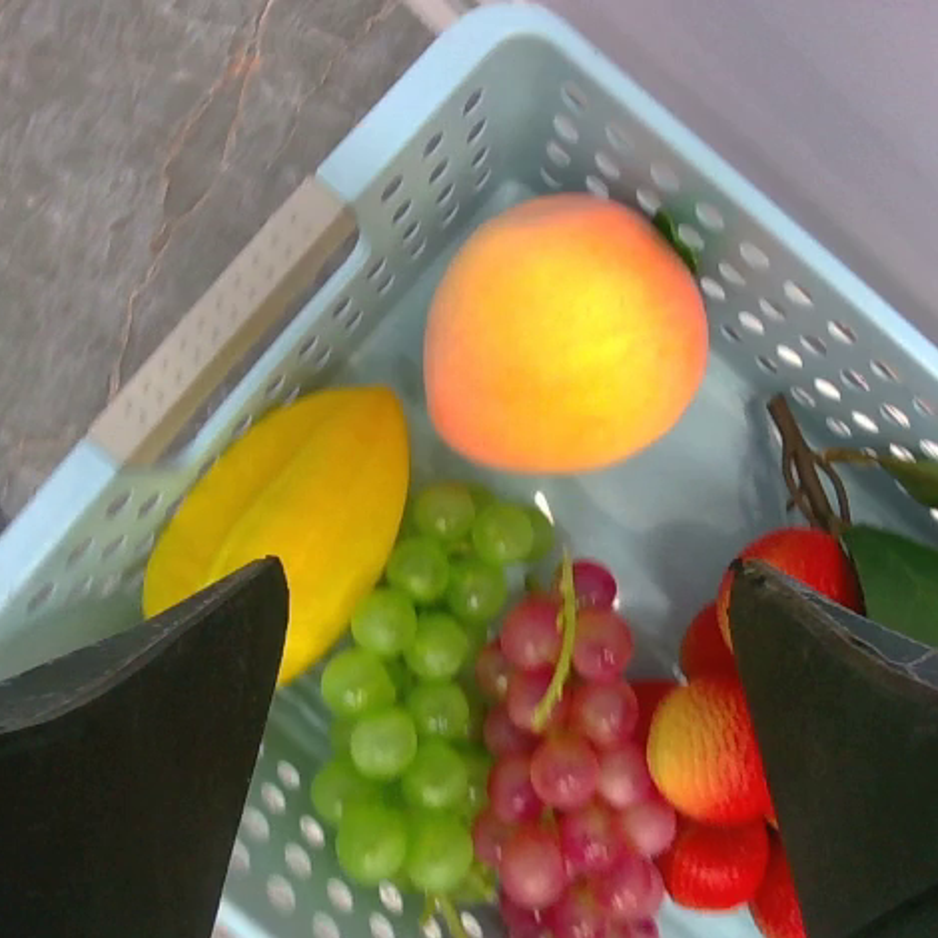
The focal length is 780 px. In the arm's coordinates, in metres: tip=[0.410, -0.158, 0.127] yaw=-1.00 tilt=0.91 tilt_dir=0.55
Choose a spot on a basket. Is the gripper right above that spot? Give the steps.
Basket: pixel (511, 110)
Where the gripper would land: (500, 544)
Error right in the image: about 0.002 m
Error up in the image: about 0.118 m
Image right, in the arm's axes = (cos(yaw), sin(yaw)) = (cos(-1.00), sin(-1.00)) = (0.540, -0.841)
Image up, in the arm's axes = (-sin(yaw), cos(yaw)) = (0.841, 0.540)
Move = error right * image right + error up * image up = 0.002 * (0.540, -0.841) + 0.118 * (0.841, 0.540) = (0.100, 0.062) m
New position = tip + move = (0.410, -0.158) + (0.100, 0.062) = (0.510, -0.096) m
Distance to move = sqrt(0.100^2 + 0.062^2) = 0.118 m
Lined up (within 0.02 m)? 0.118 >= 0.02, so no
